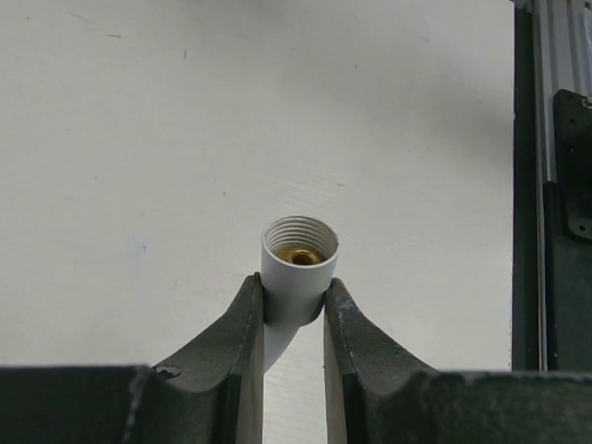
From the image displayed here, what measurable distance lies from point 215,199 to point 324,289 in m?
0.24

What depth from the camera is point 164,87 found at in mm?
411

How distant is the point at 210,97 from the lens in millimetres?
416

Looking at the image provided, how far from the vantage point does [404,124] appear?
1.472 feet

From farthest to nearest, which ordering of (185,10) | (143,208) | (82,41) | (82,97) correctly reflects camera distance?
(185,10), (82,41), (82,97), (143,208)

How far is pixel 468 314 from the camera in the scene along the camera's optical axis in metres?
0.36

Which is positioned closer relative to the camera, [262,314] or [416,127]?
[262,314]

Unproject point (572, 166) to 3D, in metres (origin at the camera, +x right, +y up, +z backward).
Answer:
(0.286, 0.058, -0.457)

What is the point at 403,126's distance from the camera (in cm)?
44.8

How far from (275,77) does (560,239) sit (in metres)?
0.32

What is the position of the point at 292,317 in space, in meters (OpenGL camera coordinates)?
(-0.001, -0.030, -0.139)

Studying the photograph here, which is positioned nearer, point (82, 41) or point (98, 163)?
point (98, 163)

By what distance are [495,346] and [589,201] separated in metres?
0.20

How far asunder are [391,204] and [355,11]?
255mm

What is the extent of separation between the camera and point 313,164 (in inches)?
15.81

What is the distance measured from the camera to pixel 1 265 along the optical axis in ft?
1.01

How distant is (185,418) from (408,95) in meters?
0.47

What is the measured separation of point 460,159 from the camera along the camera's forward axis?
444mm

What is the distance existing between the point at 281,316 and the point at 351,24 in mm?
450

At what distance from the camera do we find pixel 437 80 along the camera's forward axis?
19.34 inches

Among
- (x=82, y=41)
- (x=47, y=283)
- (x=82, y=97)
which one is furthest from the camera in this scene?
(x=82, y=41)

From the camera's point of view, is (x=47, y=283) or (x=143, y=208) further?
(x=143, y=208)

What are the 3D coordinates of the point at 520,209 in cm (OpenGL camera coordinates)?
(22.1, 1.2, -43.5)
